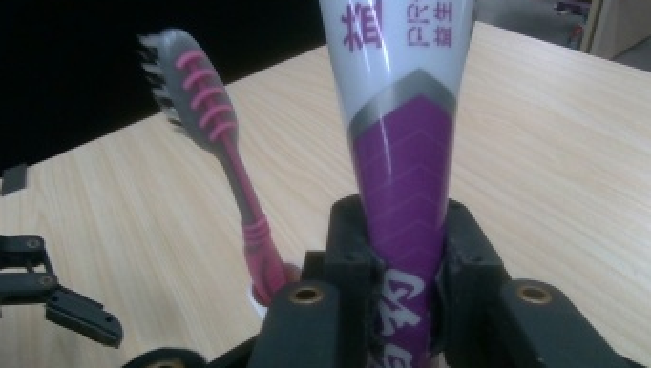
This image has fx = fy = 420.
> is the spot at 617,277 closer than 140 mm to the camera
no
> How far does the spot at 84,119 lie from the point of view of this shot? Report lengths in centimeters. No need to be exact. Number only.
50
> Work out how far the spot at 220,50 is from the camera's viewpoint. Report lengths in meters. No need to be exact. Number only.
0.54
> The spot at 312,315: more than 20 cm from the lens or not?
no
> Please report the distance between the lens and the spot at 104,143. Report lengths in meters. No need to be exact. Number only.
0.44
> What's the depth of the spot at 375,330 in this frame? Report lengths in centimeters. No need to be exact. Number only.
8
